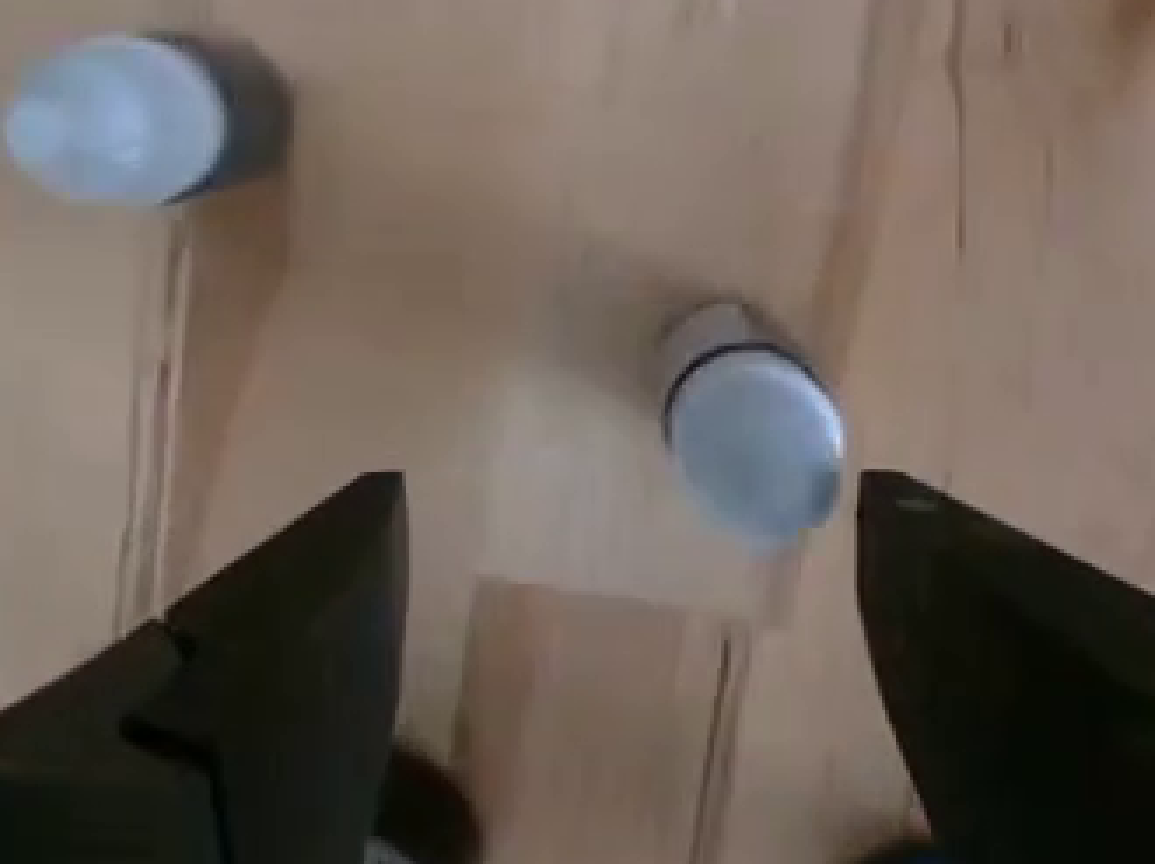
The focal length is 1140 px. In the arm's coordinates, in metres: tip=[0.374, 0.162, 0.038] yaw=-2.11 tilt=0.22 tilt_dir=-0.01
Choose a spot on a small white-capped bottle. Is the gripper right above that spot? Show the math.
Small white-capped bottle: at (750, 432)
Spot straight below the gripper: (652, 409)
Gap right in the picture ≈ 0.010 m
Gap up in the picture ≈ 0.006 m (measured in the arm's xy plane; from this camera angle, the point appears below the landing spot)
Picture right, in the arm's axes = (cos(yaw), sin(yaw)) = (cos(-2.11), sin(-2.11)) = (-0.513, -0.858)
Picture up, in the arm's axes = (-sin(yaw), cos(yaw)) = (0.858, -0.513)
Move = gap right × picture right + gap up × picture up = 0.010 × (-0.513, -0.858) + 0.006 × (0.858, -0.513) = (0.000, -0.012) m
Goal = tip + move = (0.374, 0.162) + (0.000, -0.012) = (0.374, 0.150) m
Length of the move = √(0.000² + (-0.012)²) = 0.012 m
Lined up (within 0.02 m)? 0.012 < 0.02, so yes
